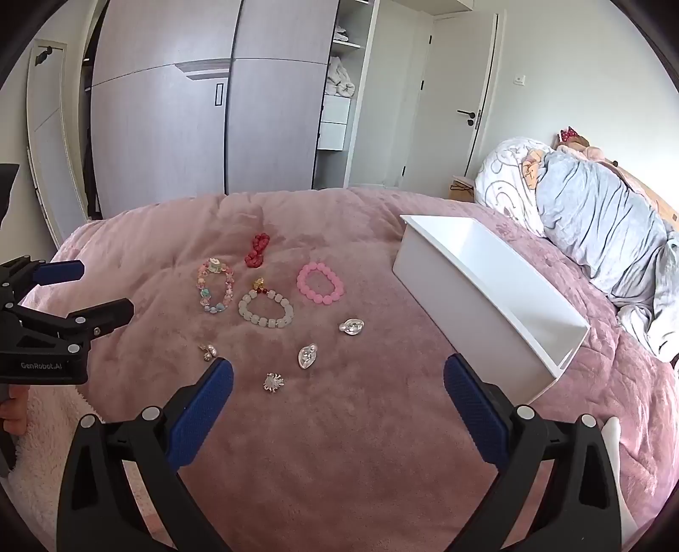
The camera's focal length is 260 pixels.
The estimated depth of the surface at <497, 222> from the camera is 0.73 meters.
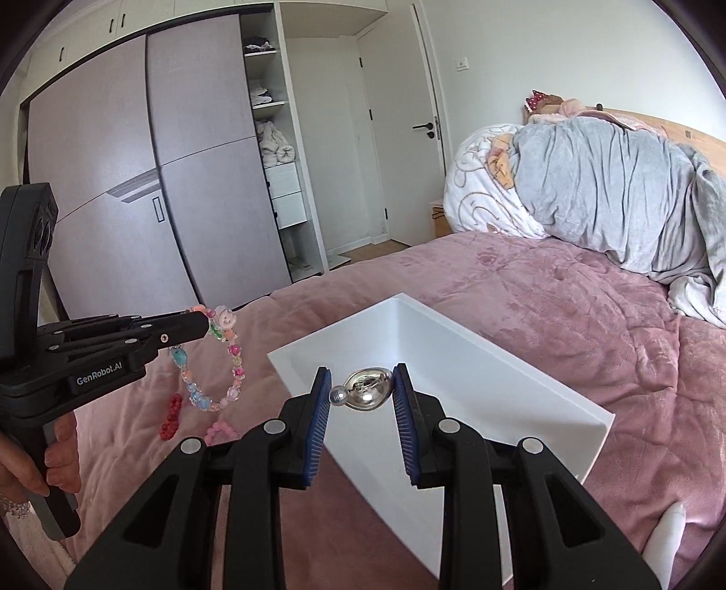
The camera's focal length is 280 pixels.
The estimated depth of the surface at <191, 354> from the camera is 0.43 meters.
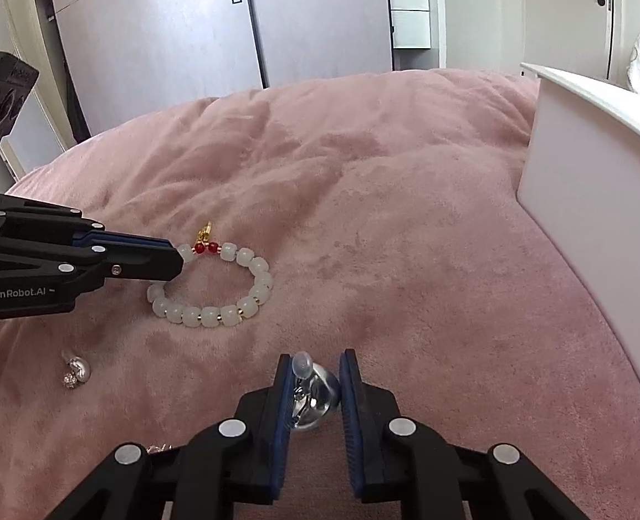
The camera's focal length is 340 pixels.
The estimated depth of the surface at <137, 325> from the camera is 0.16 meters.
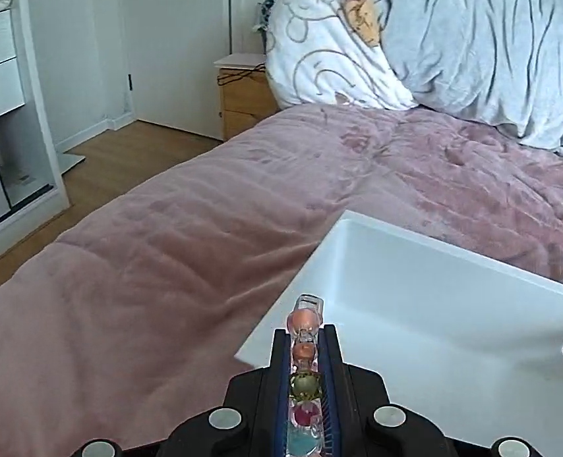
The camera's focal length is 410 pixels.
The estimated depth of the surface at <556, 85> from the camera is 0.69 meters.
